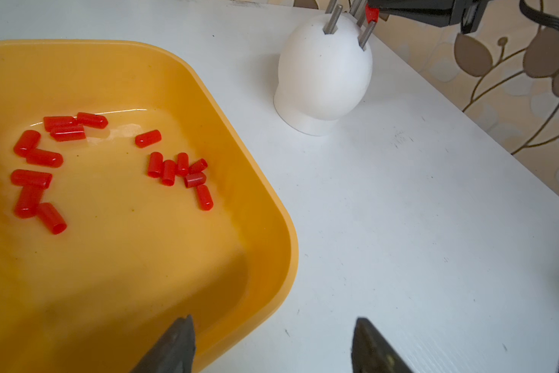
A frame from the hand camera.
Input: If I wanted my jaws lined up with the yellow tray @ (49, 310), how far would I slide sideways? Reply in plain English.
Output: Close to 139 millimeters to the left.
Input: With 70 millimeters more along my pointing direction, would I still be short of the yellow tray? Write 1 for yes and 0 for no.
Output: 0
